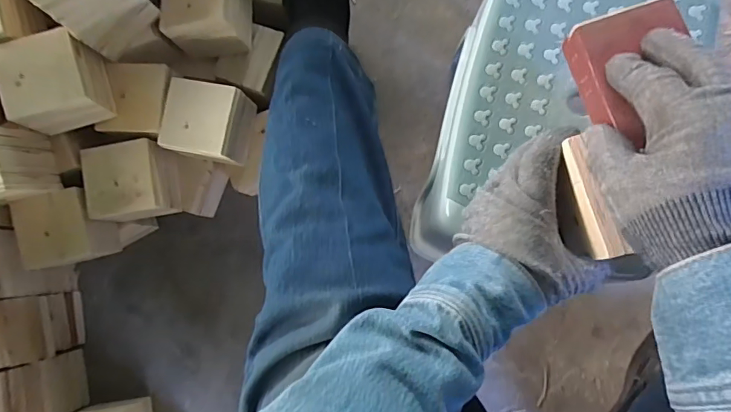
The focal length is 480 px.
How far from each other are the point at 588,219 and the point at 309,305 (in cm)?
23.4

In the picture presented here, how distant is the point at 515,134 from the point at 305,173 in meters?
0.217

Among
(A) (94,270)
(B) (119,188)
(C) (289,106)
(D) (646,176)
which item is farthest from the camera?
(A) (94,270)

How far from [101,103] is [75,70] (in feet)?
0.169

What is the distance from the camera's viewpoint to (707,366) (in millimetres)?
241

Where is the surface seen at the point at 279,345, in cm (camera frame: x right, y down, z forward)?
(-7.5, 12.2, 41.9)

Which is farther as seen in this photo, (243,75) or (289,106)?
(243,75)

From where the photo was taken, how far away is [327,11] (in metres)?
0.691

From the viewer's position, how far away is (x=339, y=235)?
1.508 ft

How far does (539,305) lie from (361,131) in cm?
33.2

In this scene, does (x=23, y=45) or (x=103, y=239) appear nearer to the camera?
(x=23, y=45)

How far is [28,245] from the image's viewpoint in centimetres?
69.7

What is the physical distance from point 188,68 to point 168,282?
0.343 metres

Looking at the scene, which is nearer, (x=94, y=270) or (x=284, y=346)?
(x=284, y=346)

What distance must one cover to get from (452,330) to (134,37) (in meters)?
0.615

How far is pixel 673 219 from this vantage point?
254mm

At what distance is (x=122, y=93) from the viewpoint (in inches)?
26.79

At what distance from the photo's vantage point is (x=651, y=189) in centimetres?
26.1

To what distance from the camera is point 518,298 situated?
353mm

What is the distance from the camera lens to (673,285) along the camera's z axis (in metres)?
0.253

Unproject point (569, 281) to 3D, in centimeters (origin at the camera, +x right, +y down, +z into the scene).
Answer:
(15.8, 5.9, 36.5)

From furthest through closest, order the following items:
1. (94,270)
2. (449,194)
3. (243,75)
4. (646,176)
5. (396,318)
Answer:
(94,270)
(243,75)
(449,194)
(396,318)
(646,176)

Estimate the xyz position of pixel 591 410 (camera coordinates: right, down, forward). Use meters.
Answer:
(0.331, 0.298, 0.685)
